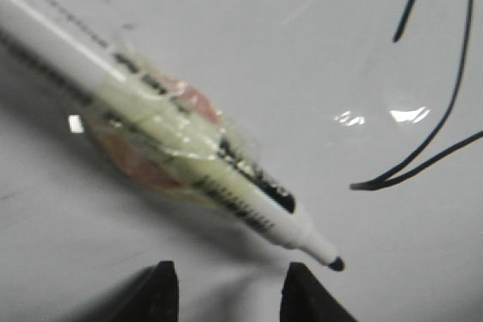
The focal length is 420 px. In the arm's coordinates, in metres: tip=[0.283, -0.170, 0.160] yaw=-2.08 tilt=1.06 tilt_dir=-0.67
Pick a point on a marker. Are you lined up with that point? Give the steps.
Marker: pixel (145, 117)
Spot straight below the gripper: (220, 307)
Offset right in the picture ~ -0.032 m
Offset up in the picture ~ 0.018 m
Picture right, in the arm's axes = (cos(yaw), sin(yaw)) = (cos(-2.08), sin(-2.08)) = (-0.487, -0.873)
Picture up, in the arm's axes = (-sin(yaw), cos(yaw)) = (0.873, -0.487)
Move = offset right * picture right + offset up * picture up = -0.032 * (-0.487, -0.873) + 0.018 * (0.873, -0.487) = (0.031, 0.019) m
Goal = tip + move = (0.283, -0.170) + (0.031, 0.019) = (0.314, -0.151) m
Length of the move = sqrt(0.031**2 + 0.019**2) = 0.036 m
Lined up (within 0.02 m)? 0.036 >= 0.02, so no
